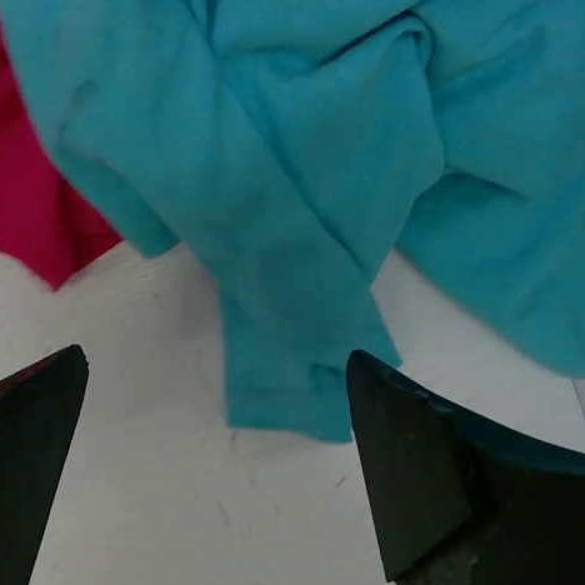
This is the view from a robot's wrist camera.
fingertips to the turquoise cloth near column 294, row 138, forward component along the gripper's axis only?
7.6 cm

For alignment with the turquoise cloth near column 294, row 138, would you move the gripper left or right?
right

